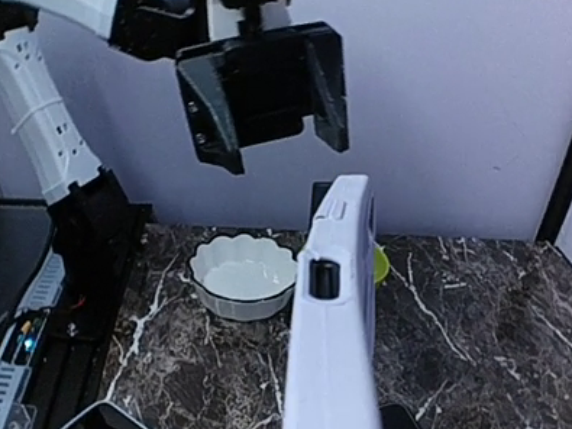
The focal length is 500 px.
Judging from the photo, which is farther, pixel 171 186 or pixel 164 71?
pixel 171 186

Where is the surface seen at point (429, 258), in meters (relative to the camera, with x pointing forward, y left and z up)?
(0.733, -0.218, -0.067)

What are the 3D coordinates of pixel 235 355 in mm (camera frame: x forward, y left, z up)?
(530, 57, -154)

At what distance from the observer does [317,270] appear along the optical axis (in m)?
0.096

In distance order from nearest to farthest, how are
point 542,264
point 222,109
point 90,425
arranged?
1. point 222,109
2. point 90,425
3. point 542,264

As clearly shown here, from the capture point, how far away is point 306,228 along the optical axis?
827 mm

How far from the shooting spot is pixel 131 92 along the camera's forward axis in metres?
0.710

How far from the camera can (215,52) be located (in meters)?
0.277

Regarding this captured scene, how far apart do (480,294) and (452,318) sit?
0.078 metres

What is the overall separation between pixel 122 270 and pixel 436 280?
1.437ft

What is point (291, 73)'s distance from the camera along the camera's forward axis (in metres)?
0.291

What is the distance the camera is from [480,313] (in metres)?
0.628

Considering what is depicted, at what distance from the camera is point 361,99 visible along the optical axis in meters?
0.728

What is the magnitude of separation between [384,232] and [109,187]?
1.587ft

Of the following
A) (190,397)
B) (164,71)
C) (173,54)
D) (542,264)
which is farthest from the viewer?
(542,264)

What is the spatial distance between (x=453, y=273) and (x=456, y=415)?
272 mm

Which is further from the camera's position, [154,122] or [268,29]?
[154,122]

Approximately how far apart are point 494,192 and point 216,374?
581 millimetres

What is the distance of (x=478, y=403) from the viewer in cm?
49.0

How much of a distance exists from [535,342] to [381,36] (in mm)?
479

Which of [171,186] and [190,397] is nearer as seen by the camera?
[190,397]

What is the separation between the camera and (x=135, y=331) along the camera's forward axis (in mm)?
547

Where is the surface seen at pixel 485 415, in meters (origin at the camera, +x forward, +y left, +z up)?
(0.475, -0.214, -0.217)
